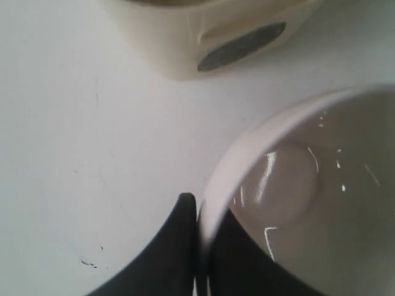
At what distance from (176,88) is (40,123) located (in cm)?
12.8

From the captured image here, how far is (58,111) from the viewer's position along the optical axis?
0.28m

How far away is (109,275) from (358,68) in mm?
292

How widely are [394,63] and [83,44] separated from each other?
29.3cm

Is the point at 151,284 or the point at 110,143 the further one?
the point at 110,143

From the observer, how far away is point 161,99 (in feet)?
0.93

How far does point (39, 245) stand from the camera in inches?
10.71

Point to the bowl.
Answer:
(296, 204)

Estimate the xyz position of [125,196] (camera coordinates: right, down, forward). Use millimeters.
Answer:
(-64, 44, 276)

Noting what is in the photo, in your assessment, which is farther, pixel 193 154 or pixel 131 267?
pixel 193 154

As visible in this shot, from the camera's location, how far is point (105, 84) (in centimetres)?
28.3

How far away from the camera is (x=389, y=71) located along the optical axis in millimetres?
288

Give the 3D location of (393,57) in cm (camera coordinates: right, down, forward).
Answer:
(18.5, -8.6, 28.9)

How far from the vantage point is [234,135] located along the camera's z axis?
0.926 ft

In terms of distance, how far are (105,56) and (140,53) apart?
33 mm

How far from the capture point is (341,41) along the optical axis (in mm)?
289

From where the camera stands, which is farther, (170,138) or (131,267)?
(170,138)

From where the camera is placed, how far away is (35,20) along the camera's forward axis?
28.4 centimetres
